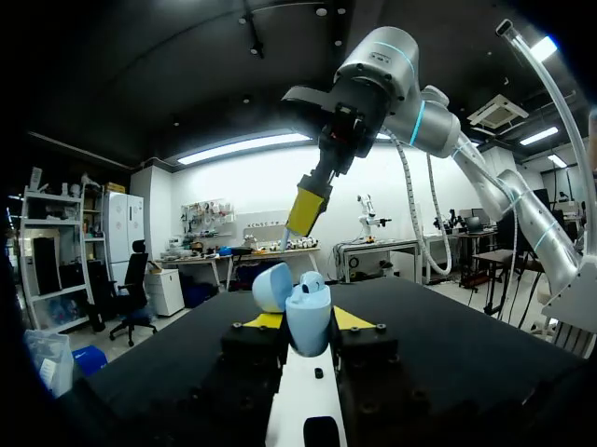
Q: Along the viewing direction, how far away is the point at pixel <308, 317>?
A: 0.09 m.
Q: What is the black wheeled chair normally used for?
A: It is normally used for sitting on, usually while working at a desk.
Q: How far is the surface at <396, 265> from me, looking through this camera?
A: 3.11 m.
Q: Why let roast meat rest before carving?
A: Resting helps the meat hold on to its juices when it is cut.
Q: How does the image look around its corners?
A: Dark, with black vignetting.
Q: how far is the surface at <246, 126> from the point at pixel <308, 317> in real life
A: 3.40 m.
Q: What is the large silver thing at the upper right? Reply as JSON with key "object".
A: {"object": "robot arm"}
